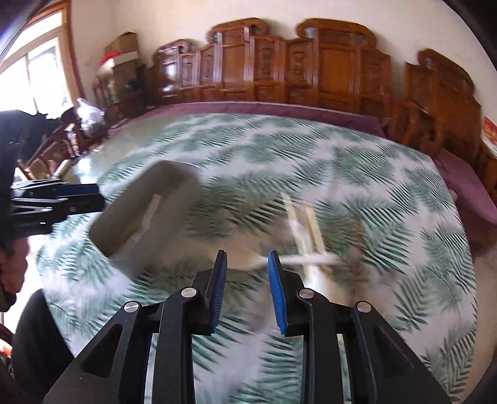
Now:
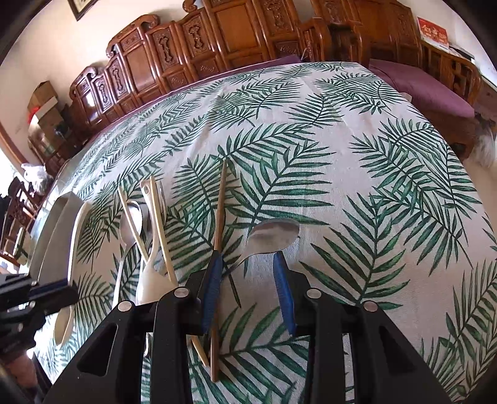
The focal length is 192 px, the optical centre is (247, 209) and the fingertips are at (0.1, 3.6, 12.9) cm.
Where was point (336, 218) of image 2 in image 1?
[409, 272]
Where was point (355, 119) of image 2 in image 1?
[425, 214]
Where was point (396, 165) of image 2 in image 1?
[439, 252]
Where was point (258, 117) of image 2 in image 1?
[369, 186]
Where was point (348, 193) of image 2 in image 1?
[415, 261]
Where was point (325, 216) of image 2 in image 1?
[405, 269]
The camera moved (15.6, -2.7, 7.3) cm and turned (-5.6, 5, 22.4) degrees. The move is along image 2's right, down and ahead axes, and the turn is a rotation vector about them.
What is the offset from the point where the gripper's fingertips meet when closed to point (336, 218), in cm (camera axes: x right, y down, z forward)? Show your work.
Match in image 1: (409, 272)
Lens distortion: too large to triangulate
Estimated depth ≈ 13.6 cm
Right of the camera ≈ 6.8 cm
Down from the camera ≈ 0.6 cm
From the fingertips = (right, down, depth) - fingertips = (6.8, 0.6, 13.6) - (0.1, 3.6, 12.9) = (6.7, -3.0, 0.7) cm
Is that point where the fingertips would close? no
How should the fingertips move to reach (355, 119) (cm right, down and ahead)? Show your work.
Match in image 1: (425, 214)
Lens distortion: too large to triangulate
Estimated depth ≈ 19.6 cm
Right of the camera ≈ 13.7 cm
Down from the camera ≈ -11.5 cm
From the fingertips = (right, down, depth) - fingertips = (13.7, -11.5, 19.6) - (0.1, 3.6, 12.9) = (13.6, -15.1, 6.7) cm
Is that point where the fingertips would close? no
